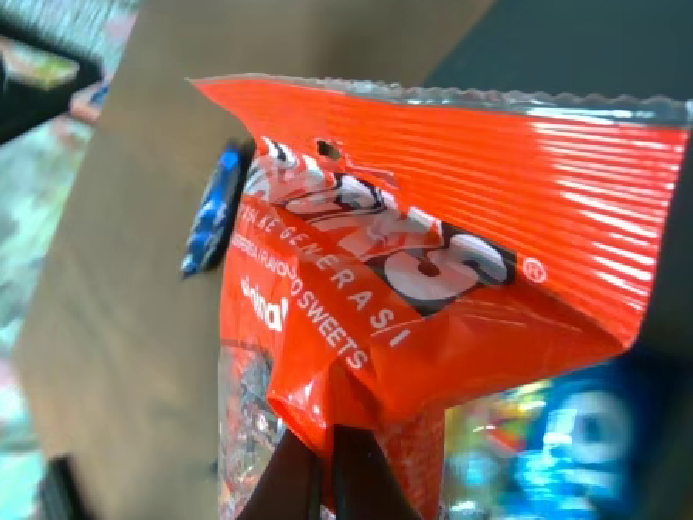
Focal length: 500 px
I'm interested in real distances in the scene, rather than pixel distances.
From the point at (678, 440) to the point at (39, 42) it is 38.2 centimeters.
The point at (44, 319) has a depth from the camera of 79.5 centimeters.
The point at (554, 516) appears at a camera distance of 22.6 centimeters.
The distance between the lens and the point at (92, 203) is 75.5 centimeters.
